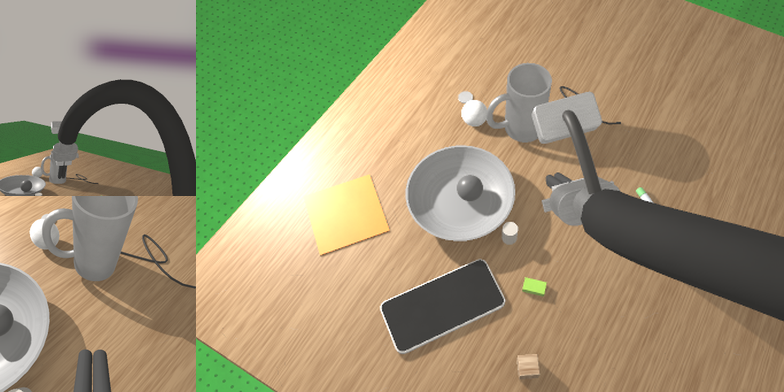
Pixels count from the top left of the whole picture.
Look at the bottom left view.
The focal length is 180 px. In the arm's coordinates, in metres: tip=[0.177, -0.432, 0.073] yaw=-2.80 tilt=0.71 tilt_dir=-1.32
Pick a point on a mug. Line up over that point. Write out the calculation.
Mug: at (94, 230)
Where the gripper would land if lowered straight down: (87, 364)
Error right in the image ≈ -0.002 m
Error up in the image ≈ 0.120 m
Image right, in the arm's axes = (cos(yaw), sin(yaw)) = (cos(-2.80), sin(-2.80)) = (-0.942, -0.335)
Image up, in the arm's axes = (-sin(yaw), cos(yaw)) = (0.335, -0.942)
Move = error right · image right + error up · image up = -0.002 · (-0.942, -0.335) + 0.120 · (0.335, -0.942) = (0.042, -0.112) m
New position = tip + move = (0.177, -0.432) + (0.042, -0.112) = (0.219, -0.544) m
Length of the move = √(0.042² + (-0.112)²) = 0.120 m
Lined up already (within 0.02 m)? 0.120 ≥ 0.02, so no
